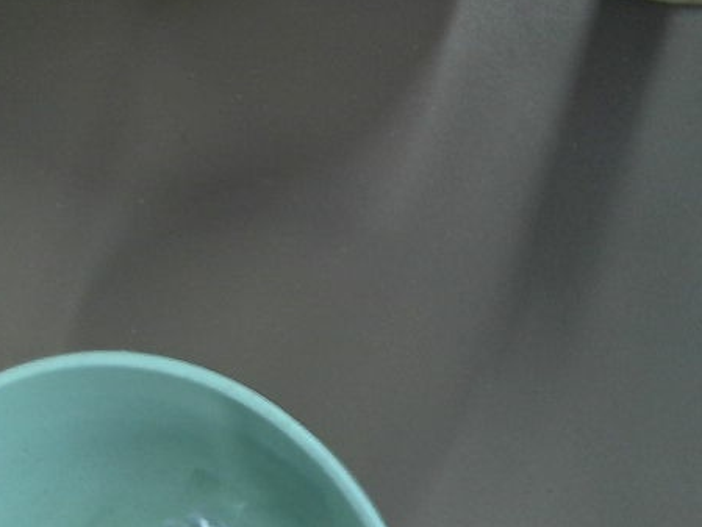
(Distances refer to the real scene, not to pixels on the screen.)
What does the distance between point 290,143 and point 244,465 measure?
10.7 cm

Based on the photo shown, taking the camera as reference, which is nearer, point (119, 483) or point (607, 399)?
point (119, 483)

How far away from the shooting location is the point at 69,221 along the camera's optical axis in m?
0.251

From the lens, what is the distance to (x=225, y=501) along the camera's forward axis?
20.2cm

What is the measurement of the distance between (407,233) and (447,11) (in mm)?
77

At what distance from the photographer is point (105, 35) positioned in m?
0.253

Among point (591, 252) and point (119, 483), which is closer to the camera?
point (119, 483)

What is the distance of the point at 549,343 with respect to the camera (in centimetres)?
23.7

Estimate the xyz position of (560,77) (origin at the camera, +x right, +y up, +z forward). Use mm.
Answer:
(70, 62, 241)

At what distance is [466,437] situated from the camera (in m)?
0.238

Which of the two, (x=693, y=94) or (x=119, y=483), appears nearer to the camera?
(x=119, y=483)

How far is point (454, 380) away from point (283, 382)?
57 mm

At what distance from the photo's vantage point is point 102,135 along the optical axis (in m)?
0.251

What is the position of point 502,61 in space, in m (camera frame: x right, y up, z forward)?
(0.051, 0.068, 0.242)

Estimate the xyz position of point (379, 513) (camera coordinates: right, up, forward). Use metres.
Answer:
(0.009, -0.082, 0.238)

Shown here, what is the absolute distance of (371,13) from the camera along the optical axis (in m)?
0.246

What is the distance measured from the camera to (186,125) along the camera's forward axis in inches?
9.81

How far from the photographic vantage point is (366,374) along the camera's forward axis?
0.241m

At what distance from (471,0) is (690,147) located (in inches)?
3.44

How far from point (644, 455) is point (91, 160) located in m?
0.210

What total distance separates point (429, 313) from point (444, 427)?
0.125 ft
